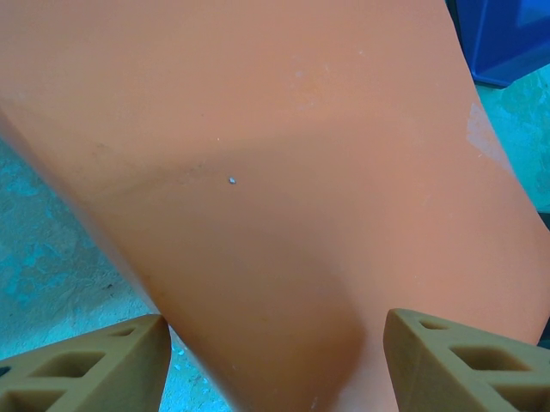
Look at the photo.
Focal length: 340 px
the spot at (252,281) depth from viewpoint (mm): 103
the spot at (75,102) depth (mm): 90
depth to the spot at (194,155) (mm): 101
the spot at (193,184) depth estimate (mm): 99
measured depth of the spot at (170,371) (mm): 138
